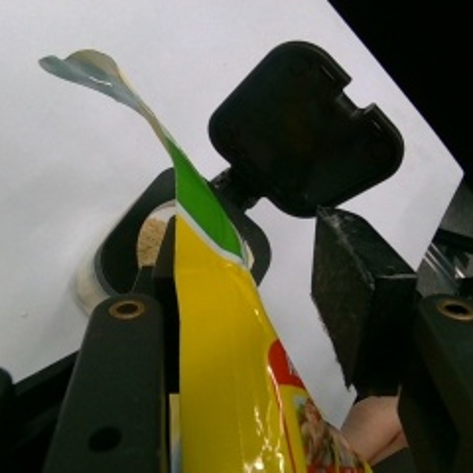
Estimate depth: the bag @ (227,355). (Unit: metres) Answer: 0.075 metres
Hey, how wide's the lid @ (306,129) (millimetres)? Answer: 72 millimetres
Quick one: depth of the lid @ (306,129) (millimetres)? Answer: 185 millimetres
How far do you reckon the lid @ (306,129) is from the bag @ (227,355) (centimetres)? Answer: 13.4 centimetres
